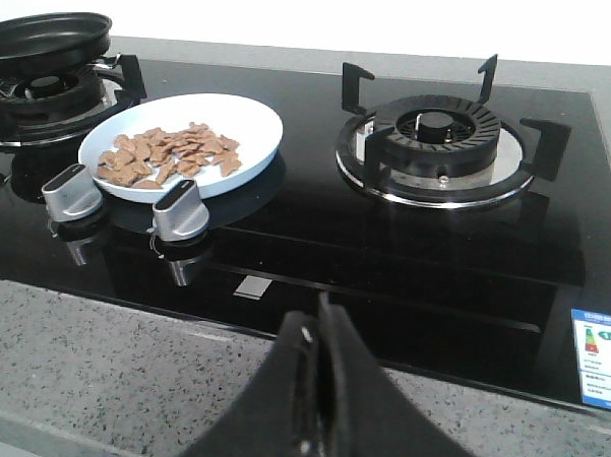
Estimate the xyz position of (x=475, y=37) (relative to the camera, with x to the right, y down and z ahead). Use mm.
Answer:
(224, -253, 657)

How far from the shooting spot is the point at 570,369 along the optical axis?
0.276 metres

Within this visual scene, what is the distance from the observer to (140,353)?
30.5 centimetres

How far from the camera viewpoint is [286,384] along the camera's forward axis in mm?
82

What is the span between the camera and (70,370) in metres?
0.299

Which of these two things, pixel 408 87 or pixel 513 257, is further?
pixel 408 87

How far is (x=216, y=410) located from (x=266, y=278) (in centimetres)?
9.6

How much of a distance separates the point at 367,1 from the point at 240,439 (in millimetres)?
692

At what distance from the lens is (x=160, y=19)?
77.3 centimetres

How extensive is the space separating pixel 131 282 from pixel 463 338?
0.721 ft

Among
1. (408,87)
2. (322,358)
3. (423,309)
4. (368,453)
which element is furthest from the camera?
(408,87)

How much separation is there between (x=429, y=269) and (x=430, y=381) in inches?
3.33

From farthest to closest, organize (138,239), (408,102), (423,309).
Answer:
(408,102) → (138,239) → (423,309)

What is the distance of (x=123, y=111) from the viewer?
561 mm

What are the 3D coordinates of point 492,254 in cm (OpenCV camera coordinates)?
(13.0, 1.8, 35.0)

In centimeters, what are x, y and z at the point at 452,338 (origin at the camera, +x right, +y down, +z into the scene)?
(8.6, 6.4, 29.6)

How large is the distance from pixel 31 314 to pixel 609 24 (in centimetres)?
68.3

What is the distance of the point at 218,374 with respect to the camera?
0.291 meters

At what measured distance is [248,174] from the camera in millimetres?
416

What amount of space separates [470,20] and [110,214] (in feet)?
1.677

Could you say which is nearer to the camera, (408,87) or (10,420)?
(10,420)

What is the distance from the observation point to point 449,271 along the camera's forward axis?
0.339 m

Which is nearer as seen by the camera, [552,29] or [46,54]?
[46,54]
